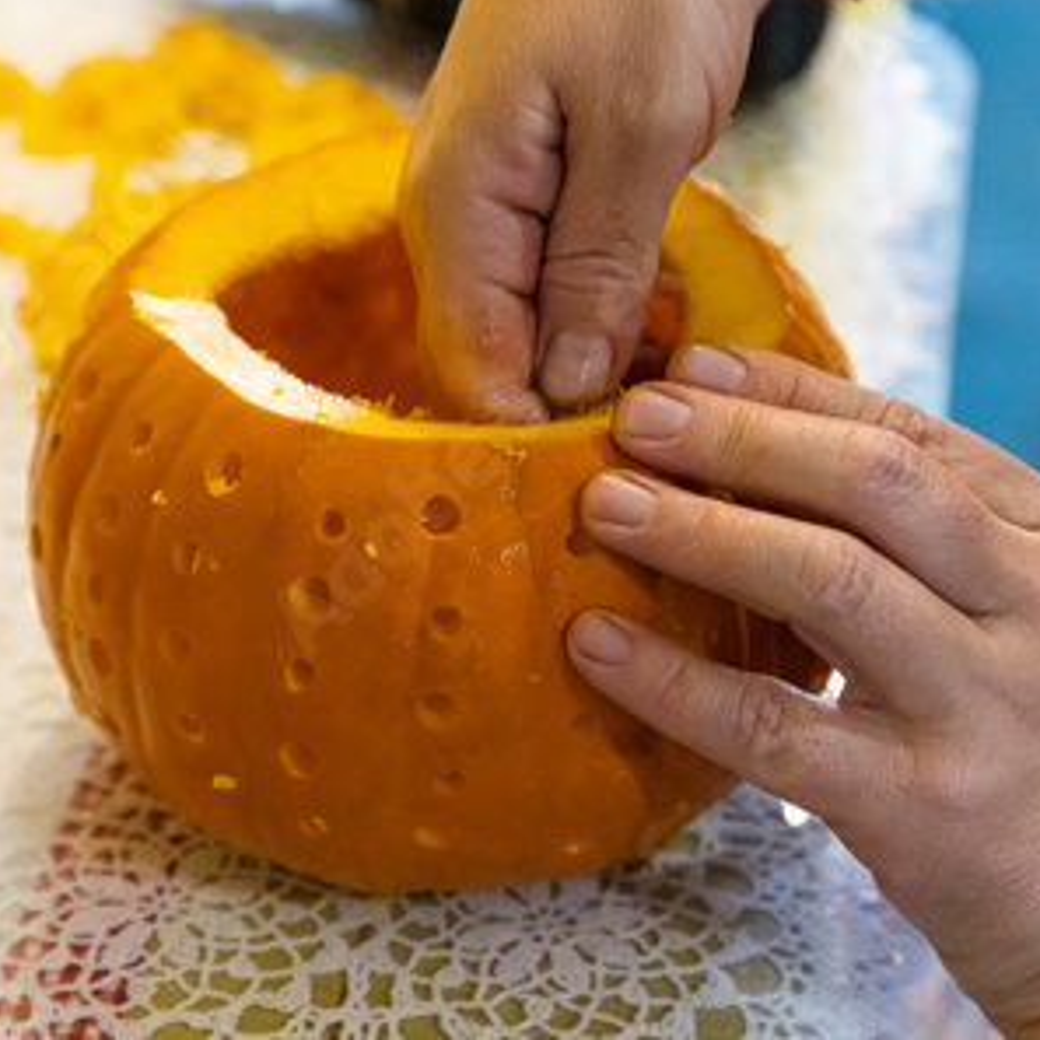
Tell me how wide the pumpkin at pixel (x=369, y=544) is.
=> 18.2 cm
